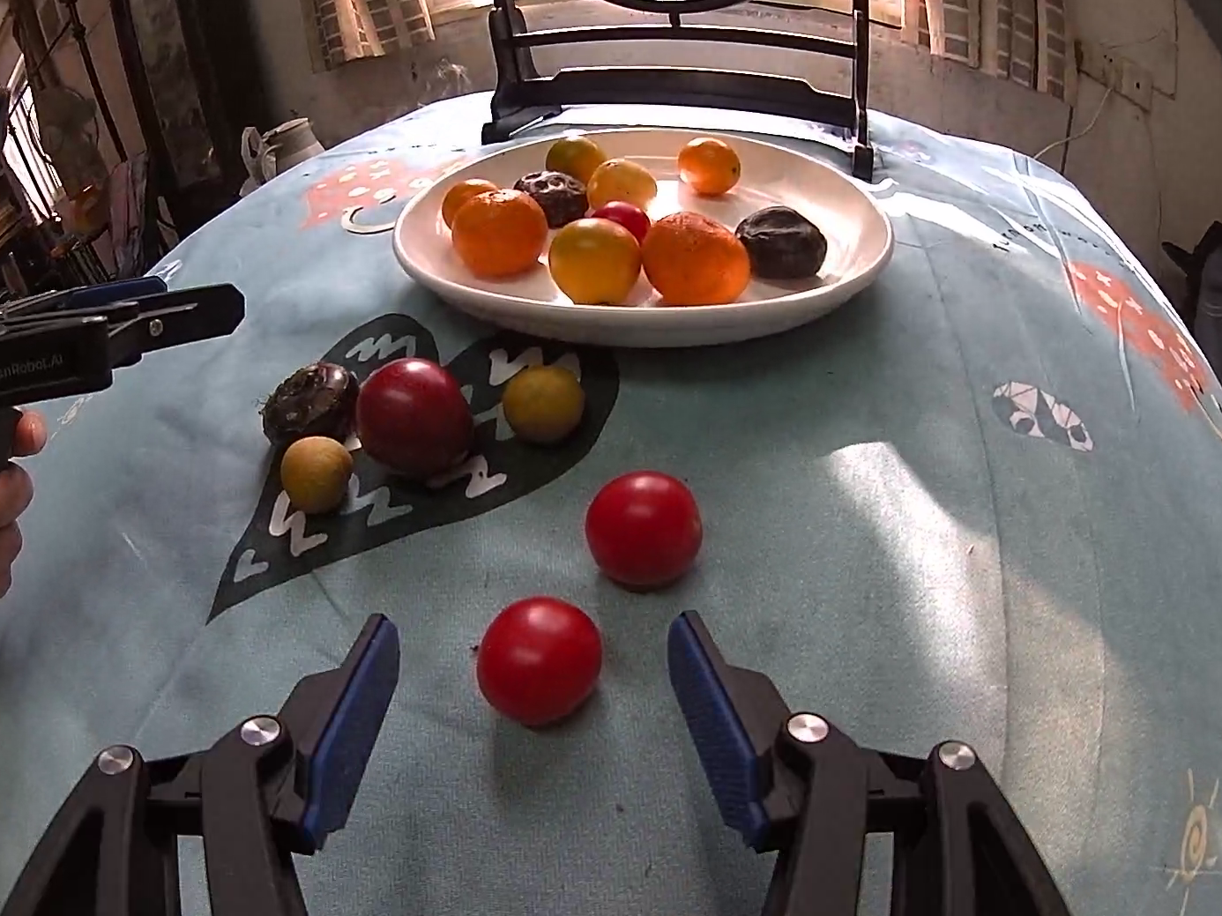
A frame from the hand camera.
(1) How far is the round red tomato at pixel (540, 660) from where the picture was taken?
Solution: 113 mm
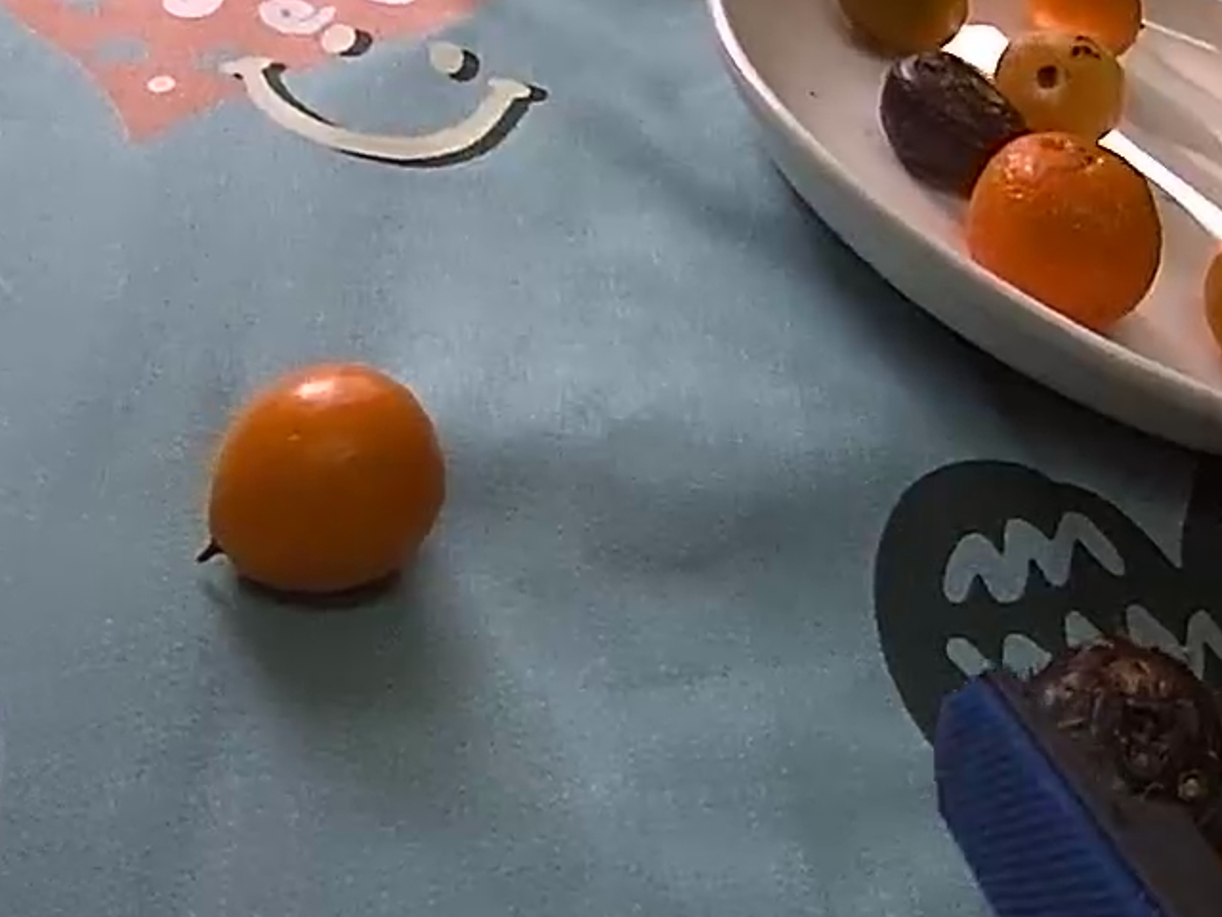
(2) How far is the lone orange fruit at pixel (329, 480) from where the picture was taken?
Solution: 179 mm
